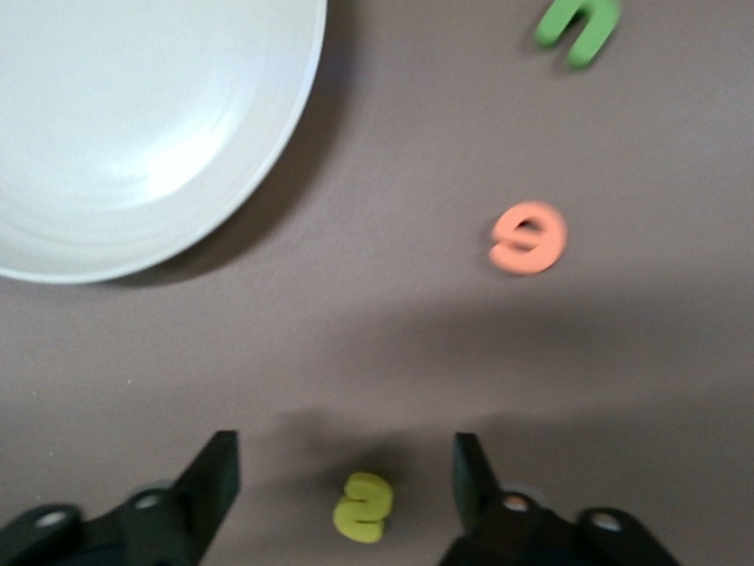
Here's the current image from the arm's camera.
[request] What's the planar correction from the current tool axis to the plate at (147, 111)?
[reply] Left by 8.7 cm and up by 12.9 cm
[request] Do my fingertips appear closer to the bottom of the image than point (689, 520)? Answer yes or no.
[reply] No
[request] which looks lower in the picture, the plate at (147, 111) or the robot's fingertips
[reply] The robot's fingertips
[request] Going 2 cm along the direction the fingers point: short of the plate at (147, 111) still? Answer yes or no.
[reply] Yes
